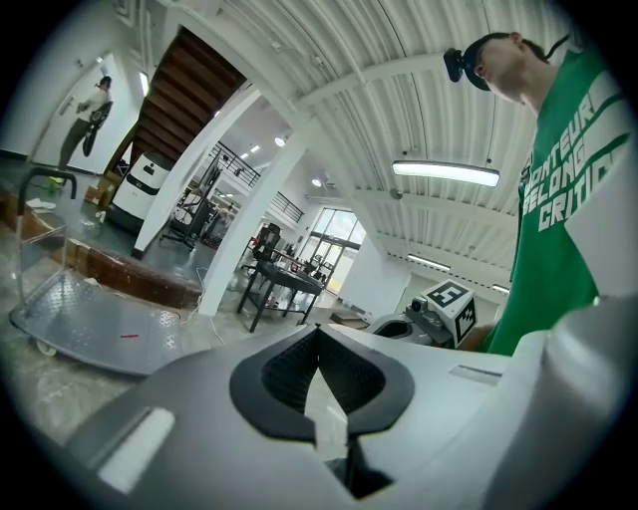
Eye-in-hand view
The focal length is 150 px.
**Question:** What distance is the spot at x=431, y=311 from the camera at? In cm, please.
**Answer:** It's about 20 cm away.

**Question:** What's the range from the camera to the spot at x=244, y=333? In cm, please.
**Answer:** About 156 cm from the camera.

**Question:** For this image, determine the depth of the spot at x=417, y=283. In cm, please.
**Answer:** The camera is 446 cm from the spot at x=417, y=283.

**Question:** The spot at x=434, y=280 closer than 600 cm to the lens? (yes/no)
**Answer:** yes

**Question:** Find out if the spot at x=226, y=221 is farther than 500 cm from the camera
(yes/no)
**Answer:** no

